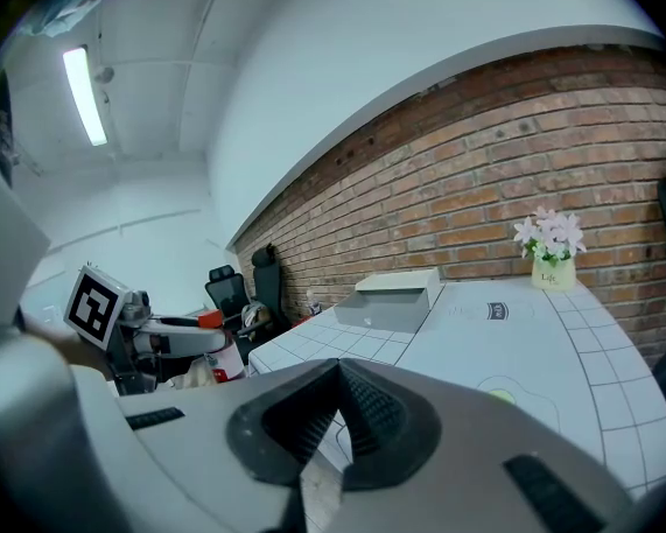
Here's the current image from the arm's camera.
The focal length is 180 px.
Please compare pixel (303, 334) and pixel (218, 151) and say which is nearer to the camera.
Answer: pixel (303, 334)
Please compare pixel (242, 133) and pixel (186, 210) and say which is nearer to the camera.
Answer: pixel (242, 133)
Please compare pixel (374, 286) and pixel (267, 195) and say which is nearer to the camera.
Answer: pixel (374, 286)
Find the distance between pixel (218, 151) and pixel (374, 286). Use cm.
Answer: ~247.7 cm
How far into the scene is pixel (482, 197), counting from the camera (cm)?
Answer: ~43.5 cm
